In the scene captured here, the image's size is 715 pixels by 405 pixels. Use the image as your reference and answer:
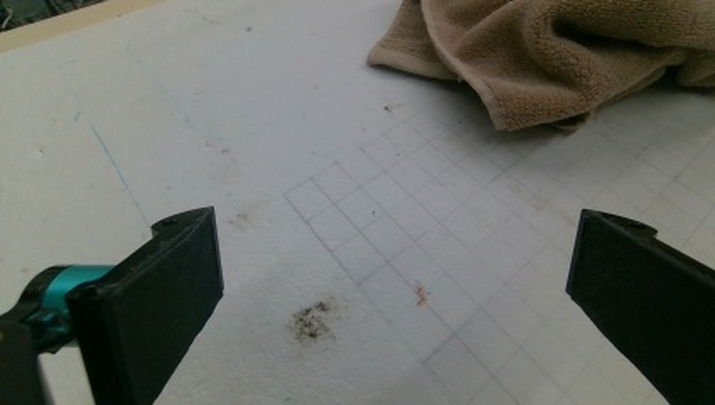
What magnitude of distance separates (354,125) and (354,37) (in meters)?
0.10

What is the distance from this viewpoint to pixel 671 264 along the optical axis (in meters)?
0.07

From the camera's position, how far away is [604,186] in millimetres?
222

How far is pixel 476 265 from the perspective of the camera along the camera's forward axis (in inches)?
7.54

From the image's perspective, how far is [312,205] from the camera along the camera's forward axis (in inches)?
8.34

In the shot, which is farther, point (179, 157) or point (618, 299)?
point (179, 157)

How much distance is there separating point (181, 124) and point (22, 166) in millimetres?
97

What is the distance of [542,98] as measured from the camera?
0.21m

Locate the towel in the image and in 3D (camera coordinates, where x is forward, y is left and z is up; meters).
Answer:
[559,51], at (0.208, -0.115, 0.086)

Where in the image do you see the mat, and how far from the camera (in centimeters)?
(316,323), 17.4 centimeters

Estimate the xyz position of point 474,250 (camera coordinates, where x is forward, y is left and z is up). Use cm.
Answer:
(19.6, -6.3, -2.6)

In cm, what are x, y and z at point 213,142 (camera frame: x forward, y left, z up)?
(23.8, 9.4, 3.9)

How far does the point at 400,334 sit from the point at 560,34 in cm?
19.2

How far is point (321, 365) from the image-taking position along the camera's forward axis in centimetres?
16.3

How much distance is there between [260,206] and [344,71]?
0.13m

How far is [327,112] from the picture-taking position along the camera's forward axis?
0.839ft

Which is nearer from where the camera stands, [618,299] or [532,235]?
[618,299]

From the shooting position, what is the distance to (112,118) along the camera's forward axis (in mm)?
251

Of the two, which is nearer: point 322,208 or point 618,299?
point 618,299
